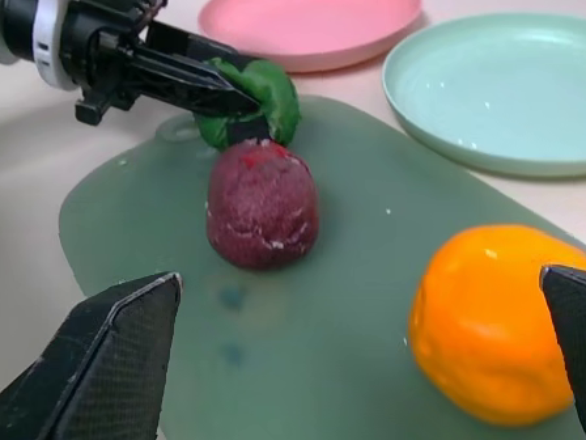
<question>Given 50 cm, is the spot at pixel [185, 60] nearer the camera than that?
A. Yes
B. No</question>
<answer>A.</answer>
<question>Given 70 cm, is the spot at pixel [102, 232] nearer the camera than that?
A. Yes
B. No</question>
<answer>A.</answer>
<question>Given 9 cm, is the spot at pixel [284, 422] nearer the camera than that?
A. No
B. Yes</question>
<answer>A.</answer>
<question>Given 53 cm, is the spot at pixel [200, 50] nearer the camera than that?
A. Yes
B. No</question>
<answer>A.</answer>
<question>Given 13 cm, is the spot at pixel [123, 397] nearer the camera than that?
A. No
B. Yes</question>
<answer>B.</answer>
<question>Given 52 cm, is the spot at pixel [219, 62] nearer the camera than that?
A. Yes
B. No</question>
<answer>A.</answer>
